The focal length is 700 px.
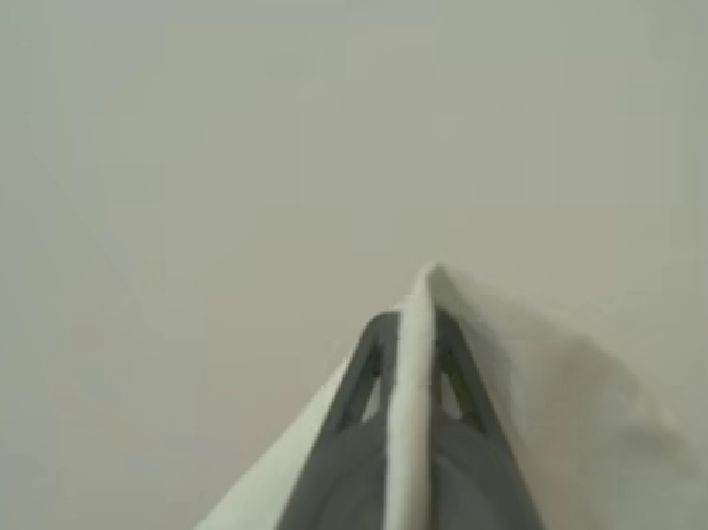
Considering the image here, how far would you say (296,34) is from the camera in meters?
0.363

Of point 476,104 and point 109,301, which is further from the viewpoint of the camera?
point 109,301

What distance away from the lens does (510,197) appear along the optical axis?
345mm

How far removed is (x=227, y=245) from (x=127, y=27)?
12.3cm

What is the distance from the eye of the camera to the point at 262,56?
368 millimetres

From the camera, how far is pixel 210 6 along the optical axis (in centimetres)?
37.1

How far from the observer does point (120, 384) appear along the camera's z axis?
0.395m

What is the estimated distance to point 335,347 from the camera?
36.9 centimetres

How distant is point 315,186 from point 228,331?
0.092 meters

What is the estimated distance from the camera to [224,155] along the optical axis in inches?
14.84

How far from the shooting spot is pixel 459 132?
34.8 cm

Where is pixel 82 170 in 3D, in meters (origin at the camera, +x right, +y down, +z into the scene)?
(-0.145, -0.050, 0.396)

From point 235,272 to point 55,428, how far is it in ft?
0.441

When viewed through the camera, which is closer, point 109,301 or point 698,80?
point 698,80

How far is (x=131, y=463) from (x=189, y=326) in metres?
0.081

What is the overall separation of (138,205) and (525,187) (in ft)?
0.677

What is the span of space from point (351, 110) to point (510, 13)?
0.300 feet

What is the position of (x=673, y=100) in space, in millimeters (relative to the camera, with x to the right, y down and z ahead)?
(153, -80, 321)

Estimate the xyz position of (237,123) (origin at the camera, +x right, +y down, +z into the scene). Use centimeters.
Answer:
(-5.9, -7.4, 37.4)

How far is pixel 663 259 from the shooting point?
1.077 ft
